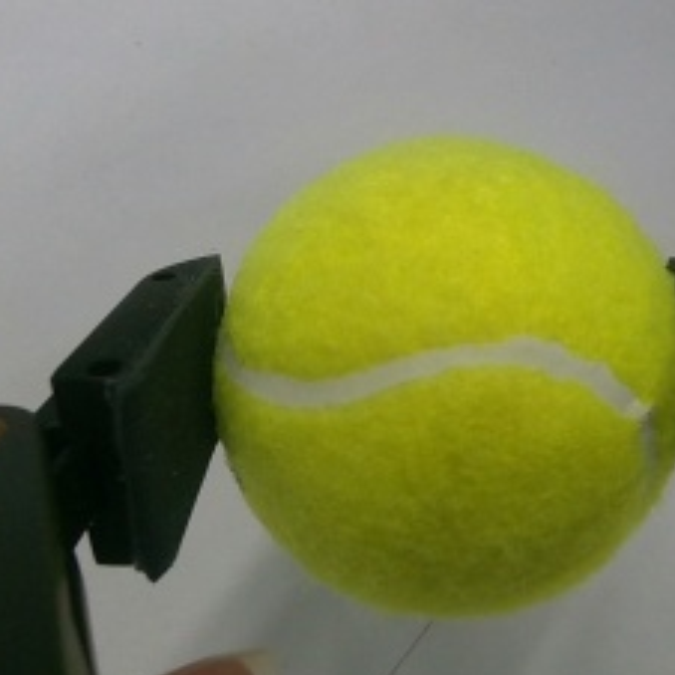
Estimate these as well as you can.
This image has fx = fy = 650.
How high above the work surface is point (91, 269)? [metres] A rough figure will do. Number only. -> 0.00
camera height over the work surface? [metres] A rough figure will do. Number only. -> 0.17
